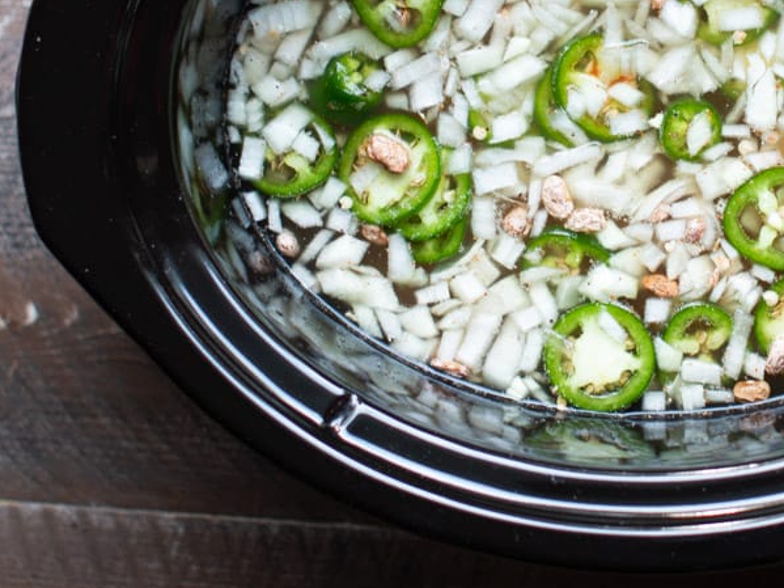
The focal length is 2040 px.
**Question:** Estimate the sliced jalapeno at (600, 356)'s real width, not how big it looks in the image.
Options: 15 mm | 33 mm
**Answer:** 33 mm

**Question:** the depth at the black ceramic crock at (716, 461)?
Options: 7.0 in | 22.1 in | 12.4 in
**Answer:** 22.1 in

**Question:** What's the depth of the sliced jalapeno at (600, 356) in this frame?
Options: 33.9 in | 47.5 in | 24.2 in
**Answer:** 24.2 in

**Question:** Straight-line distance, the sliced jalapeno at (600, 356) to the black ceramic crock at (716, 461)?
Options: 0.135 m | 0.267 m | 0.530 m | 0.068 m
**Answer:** 0.068 m

